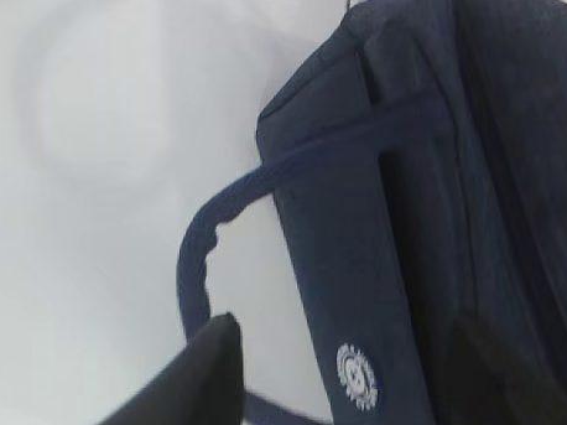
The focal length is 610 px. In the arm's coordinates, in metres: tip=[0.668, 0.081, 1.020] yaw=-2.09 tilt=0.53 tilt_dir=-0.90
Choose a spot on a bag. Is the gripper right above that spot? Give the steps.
Bag: pixel (448, 170)
Going straight down, the gripper lands at: (247, 304)
Error right in the image ≈ 0.055 m
Error up in the image ≈ 0.057 m
Image right, in the arm's axes = (cos(yaw), sin(yaw)) = (cos(-2.09), sin(-2.09)) = (-0.496, -0.868)
Image up, in the arm's axes = (-sin(yaw), cos(yaw)) = (0.868, -0.496)
Move = error right · image right + error up · image up = 0.055 · (-0.496, -0.868) + 0.057 · (0.868, -0.496) = (0.022, -0.076) m
New position = tip + move = (0.668, 0.081) + (0.022, -0.076) = (0.690, 0.005) m
Length of the move = √(0.022² + (-0.076)²) = 0.079 m
Lined up (within 0.02 m)? 0.079 ≥ 0.02, so no
